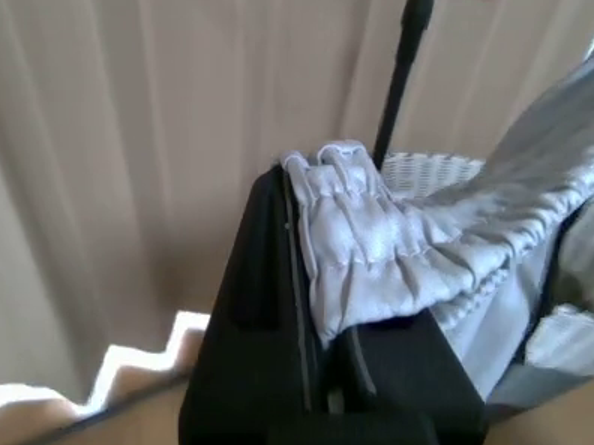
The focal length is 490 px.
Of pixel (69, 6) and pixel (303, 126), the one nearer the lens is pixel (69, 6).
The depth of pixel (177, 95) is 24.2 inches.
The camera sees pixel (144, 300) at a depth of 33.8 inches.
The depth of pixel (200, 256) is 34.0 inches.
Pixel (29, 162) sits 22.4 inches from the camera.
